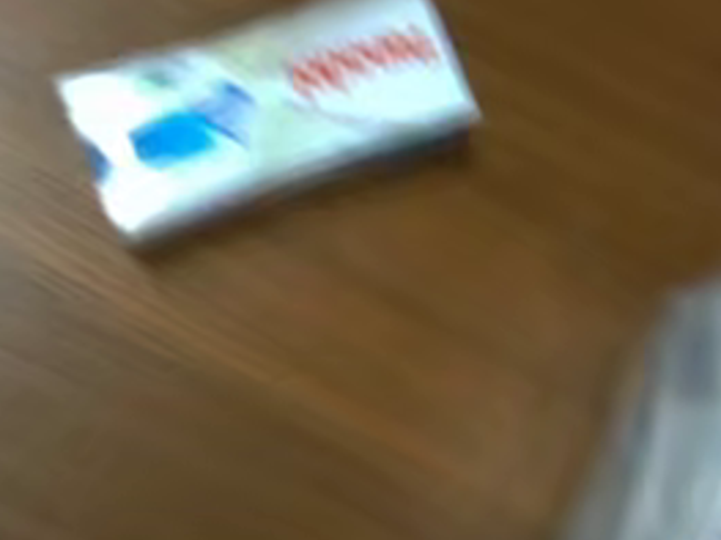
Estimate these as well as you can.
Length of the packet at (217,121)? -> 12 cm
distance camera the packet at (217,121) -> 27 cm
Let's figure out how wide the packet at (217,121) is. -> 5 cm
